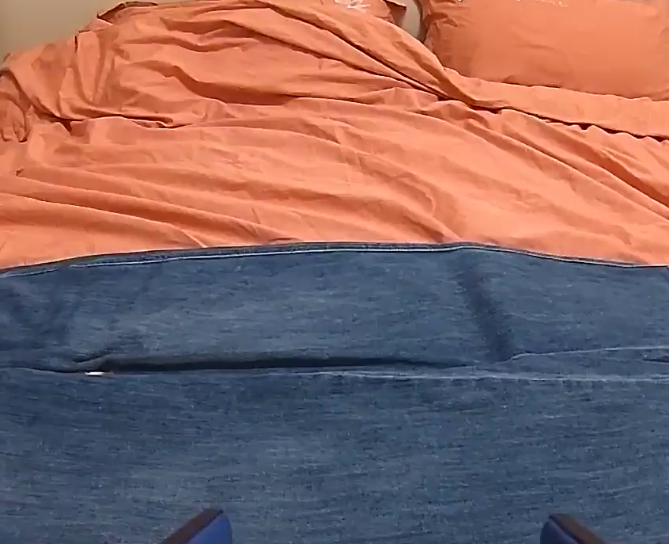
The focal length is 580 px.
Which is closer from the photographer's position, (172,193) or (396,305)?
(396,305)

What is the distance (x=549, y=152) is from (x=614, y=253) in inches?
11.33

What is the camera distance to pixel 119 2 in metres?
1.267

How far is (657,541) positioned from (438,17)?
3.921ft

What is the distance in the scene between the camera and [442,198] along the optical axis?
0.716 m

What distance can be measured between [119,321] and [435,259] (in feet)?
1.061

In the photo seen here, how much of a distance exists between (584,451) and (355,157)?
542mm

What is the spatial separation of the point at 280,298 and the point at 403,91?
0.616 meters

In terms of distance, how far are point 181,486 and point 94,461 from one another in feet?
0.233

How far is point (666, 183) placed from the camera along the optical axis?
0.755 metres

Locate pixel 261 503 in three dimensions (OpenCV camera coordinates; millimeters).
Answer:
(-50, 148, 361)

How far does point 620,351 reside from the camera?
480 millimetres

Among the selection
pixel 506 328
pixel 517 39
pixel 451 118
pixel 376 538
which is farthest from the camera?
pixel 517 39

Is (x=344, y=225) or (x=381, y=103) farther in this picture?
(x=381, y=103)

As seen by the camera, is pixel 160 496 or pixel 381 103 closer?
pixel 160 496

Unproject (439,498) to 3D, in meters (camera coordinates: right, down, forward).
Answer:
(0.067, 0.145, 0.356)

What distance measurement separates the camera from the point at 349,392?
0.438 meters

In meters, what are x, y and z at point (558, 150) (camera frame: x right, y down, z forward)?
(0.358, -0.209, 0.903)

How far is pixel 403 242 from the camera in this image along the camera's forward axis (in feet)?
2.103

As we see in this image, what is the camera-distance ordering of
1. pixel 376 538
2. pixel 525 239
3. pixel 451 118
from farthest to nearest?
1. pixel 451 118
2. pixel 525 239
3. pixel 376 538

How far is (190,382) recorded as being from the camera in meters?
0.439

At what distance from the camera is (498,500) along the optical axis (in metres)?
0.353

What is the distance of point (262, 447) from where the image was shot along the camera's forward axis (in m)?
0.400
